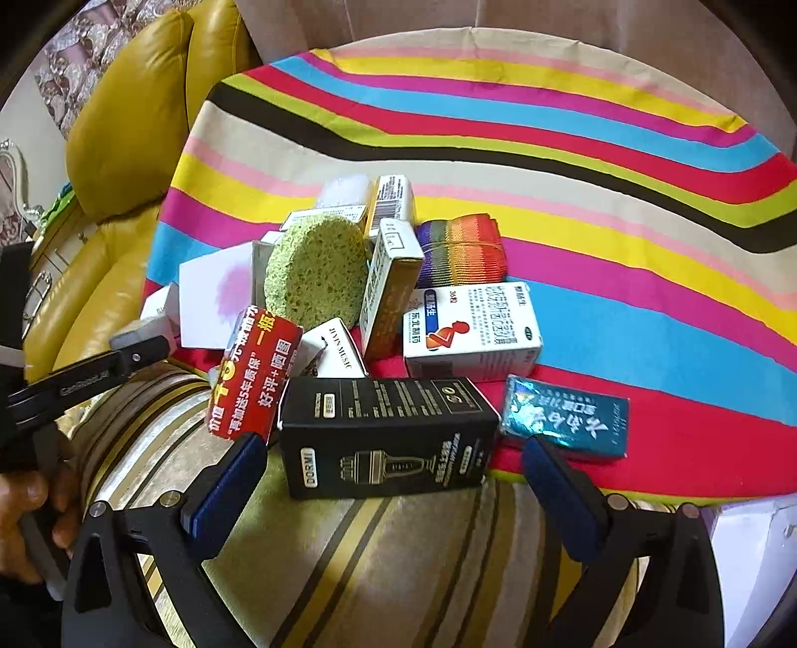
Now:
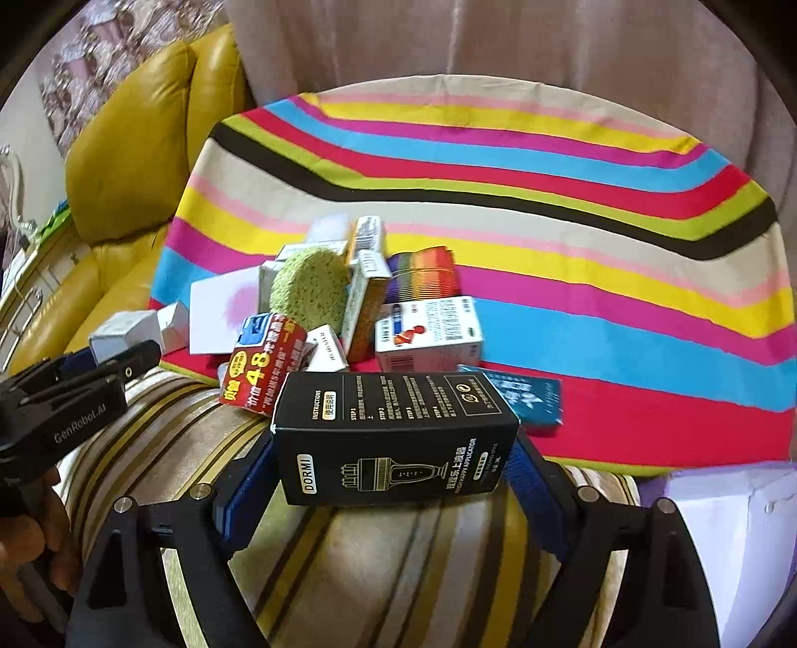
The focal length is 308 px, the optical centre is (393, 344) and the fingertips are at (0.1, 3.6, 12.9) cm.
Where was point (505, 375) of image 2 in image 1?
[566, 391]
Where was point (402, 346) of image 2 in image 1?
[438, 351]
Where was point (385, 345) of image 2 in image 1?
[415, 348]
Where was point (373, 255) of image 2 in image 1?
[398, 226]
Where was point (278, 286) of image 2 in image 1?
[274, 269]
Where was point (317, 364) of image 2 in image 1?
[327, 368]
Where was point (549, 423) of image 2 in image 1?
[613, 455]
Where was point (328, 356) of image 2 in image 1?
[341, 359]
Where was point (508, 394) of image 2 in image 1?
[570, 419]
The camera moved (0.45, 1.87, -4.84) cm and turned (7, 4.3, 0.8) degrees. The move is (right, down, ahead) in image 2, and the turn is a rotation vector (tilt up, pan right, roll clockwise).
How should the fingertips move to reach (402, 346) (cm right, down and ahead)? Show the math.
In image 1: (438, 351)
Lens distortion: small
Without the rotation = (438, 351) rotated by (-7, -4.3, -0.8) degrees = (415, 388)
Disparity in y = 388 - 346 = 42 px
Pixels from centre = 388 - 344 = 44 px
Depth = (focal length * move down - pixels from centre * move ahead) / disparity = (308 * 1.87 - 44 * (-4.84)) / 42 = (575.96 - (-212.96)) / 42 = 788.92 / 42 = 18.8 cm
Right of the camera = (x - centre x) * depth / focal length = (402 - 393) * 18.8 / 308 = 0.5 cm
Down from the camera = (y - centre y) * depth / focal length = (346 - 344) * 18.8 / 308 = 0.1 cm
Offset = (right, down, depth) - fingertips = (0.5, 0.1, 18.8) - (0.1, 3.6, 12.9) = (0.4, -3.5, 5.9) cm
Is that point where the fingertips would close? no
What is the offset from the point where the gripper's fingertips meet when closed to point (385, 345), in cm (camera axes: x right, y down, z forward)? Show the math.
In image 1: (415, 348)
Lens distortion: small
Without the rotation = (415, 348) rotated by (-7, -4.3, -0.8) degrees = (392, 386)
Disparity in y = 386 - 345 = 41 px
Pixels from centre = 386 - 344 = 42 px
Depth = (focal length * move down - pixels from centre * move ahead) / disparity = (308 * 1.87 - 42 * (-4.84)) / 41 = (575.96 - (-203.28)) / 41 = 779.24 / 41 = 19.0 cm
Right of the camera = (x - centre x) * depth / focal length = (385 - 393) * 19.0 / 308 = -0.5 cm
Down from the camera = (y - centre y) * depth / focal length = (345 - 344) * 19.0 / 308 = 0.1 cm
Offset = (right, down, depth) - fingertips = (-0.5, 0.1, 19.0) - (0.1, 3.6, 12.9) = (-0.6, -3.5, 6.1) cm
Is that point where the fingertips would close? no
